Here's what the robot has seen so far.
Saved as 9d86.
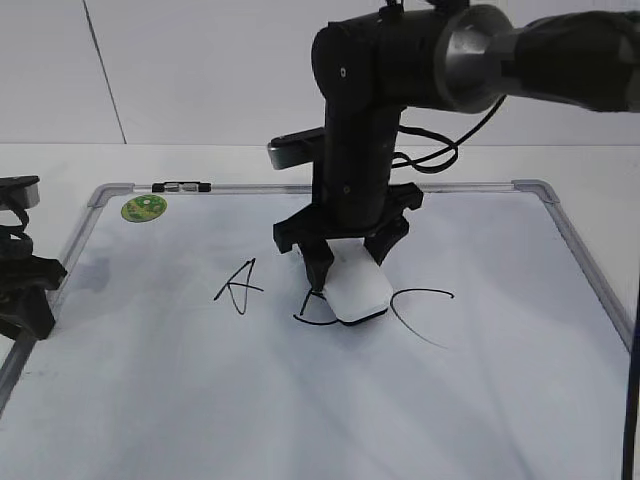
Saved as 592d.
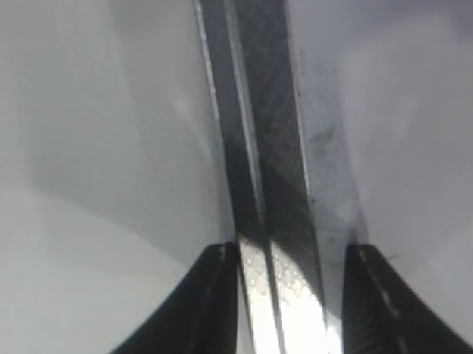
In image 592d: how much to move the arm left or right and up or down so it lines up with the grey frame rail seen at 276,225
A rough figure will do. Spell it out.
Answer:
zero centimetres to the left; one centimetre up
